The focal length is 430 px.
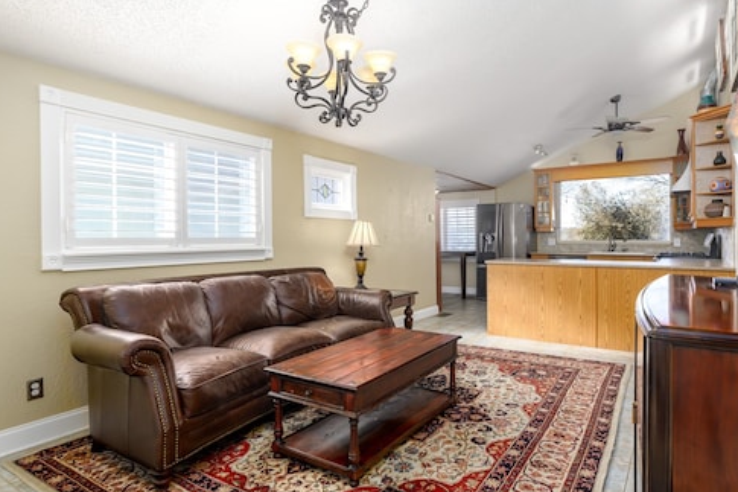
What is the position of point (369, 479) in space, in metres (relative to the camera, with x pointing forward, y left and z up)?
(2.05, -0.01, -1.10)

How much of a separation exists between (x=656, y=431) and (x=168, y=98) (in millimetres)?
3500

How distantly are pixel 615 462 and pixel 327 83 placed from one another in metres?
2.52

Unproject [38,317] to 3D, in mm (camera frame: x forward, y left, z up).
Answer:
(2666, 1931, -418)

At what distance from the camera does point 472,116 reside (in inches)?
186

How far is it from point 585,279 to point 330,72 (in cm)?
344

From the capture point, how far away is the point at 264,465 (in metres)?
2.24

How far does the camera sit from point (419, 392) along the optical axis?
3027mm

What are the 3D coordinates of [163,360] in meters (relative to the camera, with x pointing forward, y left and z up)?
(2.13, 0.97, -0.54)

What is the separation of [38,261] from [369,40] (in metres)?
2.53

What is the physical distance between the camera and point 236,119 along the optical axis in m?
3.72

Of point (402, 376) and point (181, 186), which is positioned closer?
point (402, 376)

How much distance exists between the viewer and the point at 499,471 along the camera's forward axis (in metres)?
2.07

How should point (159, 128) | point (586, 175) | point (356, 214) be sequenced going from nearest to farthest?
point (159, 128) → point (356, 214) → point (586, 175)

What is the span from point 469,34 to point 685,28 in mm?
2276

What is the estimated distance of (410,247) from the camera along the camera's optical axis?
589 centimetres

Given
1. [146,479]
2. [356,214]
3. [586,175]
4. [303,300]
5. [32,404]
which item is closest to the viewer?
[146,479]

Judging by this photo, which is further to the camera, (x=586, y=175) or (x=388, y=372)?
(x=586, y=175)

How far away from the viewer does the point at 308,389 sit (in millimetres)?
2163

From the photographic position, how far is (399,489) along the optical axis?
77.2 inches

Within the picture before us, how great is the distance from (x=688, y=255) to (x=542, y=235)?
2.15 metres

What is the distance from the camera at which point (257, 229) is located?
3.92 m

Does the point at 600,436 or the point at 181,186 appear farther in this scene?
the point at 181,186
